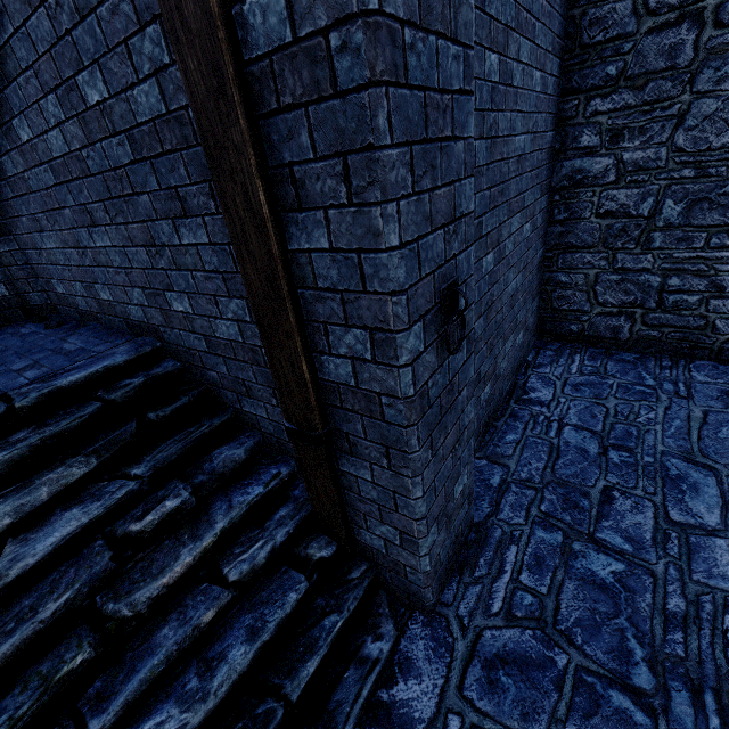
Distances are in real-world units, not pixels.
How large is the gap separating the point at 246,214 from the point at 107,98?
161 cm

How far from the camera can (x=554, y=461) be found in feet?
13.2

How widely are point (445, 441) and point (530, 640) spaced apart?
1.62 meters

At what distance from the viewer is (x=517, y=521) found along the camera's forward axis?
3.46 metres

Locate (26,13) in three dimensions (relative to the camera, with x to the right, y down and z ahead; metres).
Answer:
(-2.25, -2.34, 2.43)

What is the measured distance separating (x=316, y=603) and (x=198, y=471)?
1.41m

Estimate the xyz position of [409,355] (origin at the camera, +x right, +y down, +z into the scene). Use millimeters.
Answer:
(220, -42, 1779)

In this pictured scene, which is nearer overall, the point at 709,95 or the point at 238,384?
the point at 238,384

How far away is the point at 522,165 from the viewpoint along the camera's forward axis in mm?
3896

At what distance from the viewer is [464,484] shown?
296 cm

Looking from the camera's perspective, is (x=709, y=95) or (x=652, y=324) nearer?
(x=709, y=95)

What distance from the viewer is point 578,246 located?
18.0 feet

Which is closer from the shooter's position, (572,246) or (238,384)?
(238,384)

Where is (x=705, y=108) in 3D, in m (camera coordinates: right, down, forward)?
(3.91, -2.93, 4.18)

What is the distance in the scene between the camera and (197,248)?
103 inches

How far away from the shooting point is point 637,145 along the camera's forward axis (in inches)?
182

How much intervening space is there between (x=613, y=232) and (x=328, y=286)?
17.2 ft

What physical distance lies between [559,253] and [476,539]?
4539 mm

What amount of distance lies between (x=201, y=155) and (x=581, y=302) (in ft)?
18.9

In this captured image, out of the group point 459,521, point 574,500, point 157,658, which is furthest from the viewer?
point 574,500

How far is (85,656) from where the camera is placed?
6.95 ft

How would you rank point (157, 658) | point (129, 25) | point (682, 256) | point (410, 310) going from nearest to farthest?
point (410, 310) < point (129, 25) < point (157, 658) < point (682, 256)

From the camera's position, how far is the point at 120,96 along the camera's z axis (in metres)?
2.30
